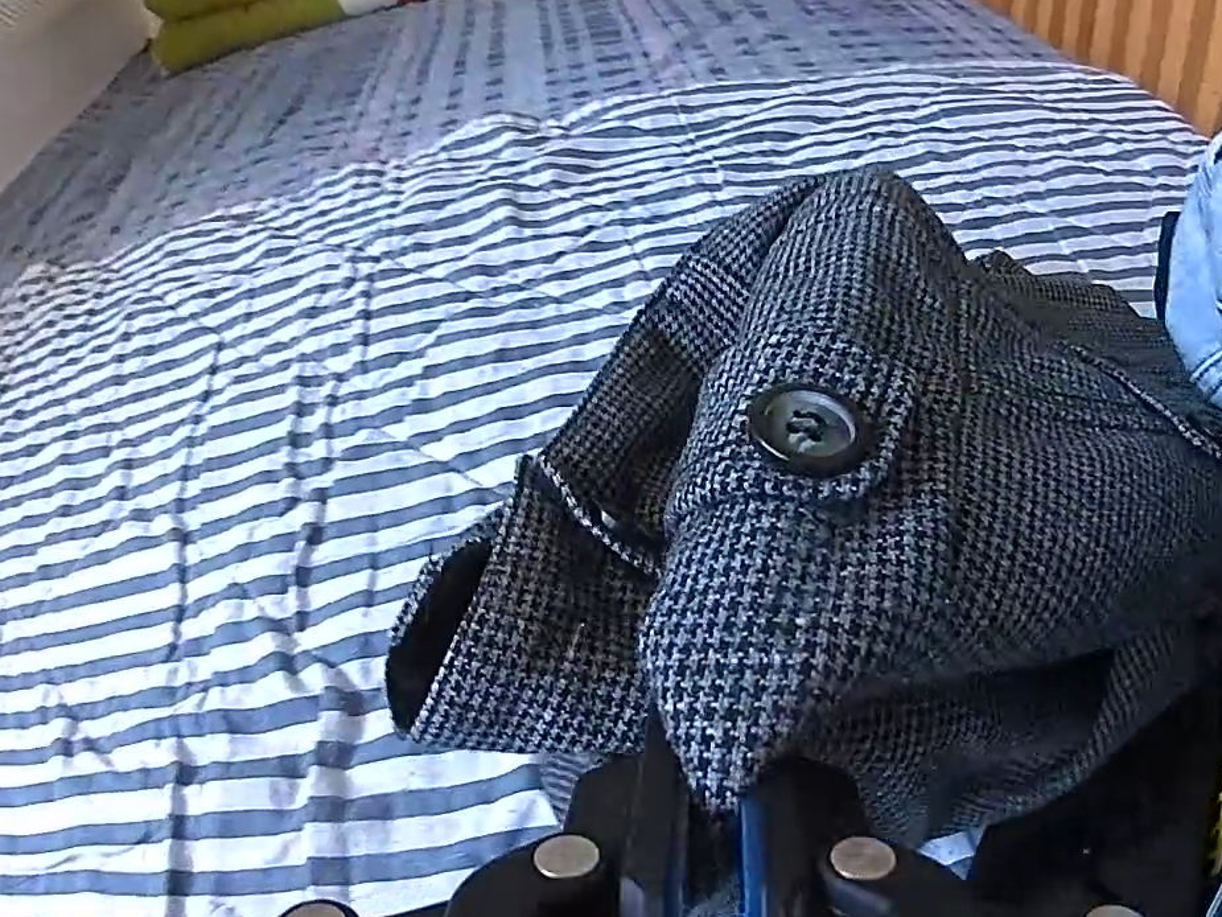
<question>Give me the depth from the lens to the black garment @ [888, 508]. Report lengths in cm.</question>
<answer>10.6</answer>
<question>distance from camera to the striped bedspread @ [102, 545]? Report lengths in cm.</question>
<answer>31.3</answer>
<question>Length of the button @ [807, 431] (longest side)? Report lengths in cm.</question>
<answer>1.8</answer>
